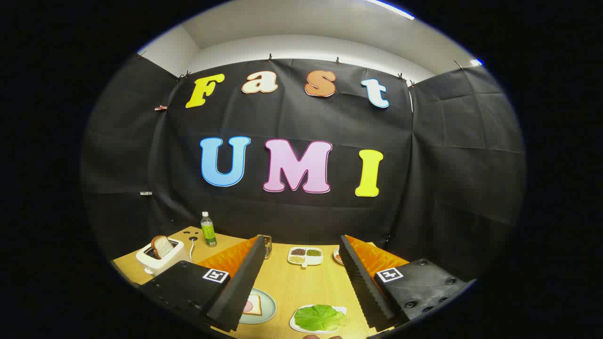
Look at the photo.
Along the camera's viewing axis, pixel (280, 245) is 74.2cm out.
The camera's distance to pixel (408, 182) is greater than its distance to pixel (299, 273) by 36.7cm.
From the lens, pixel (292, 227) is about 81.3cm away.
The real-world distance between pixel (280, 245) and pixel (292, 227) is approximately 13.3cm.
In camera coordinates, pixel (215, 88) has a depth of 80.3cm.
The depth of pixel (406, 132) is 86.1cm.
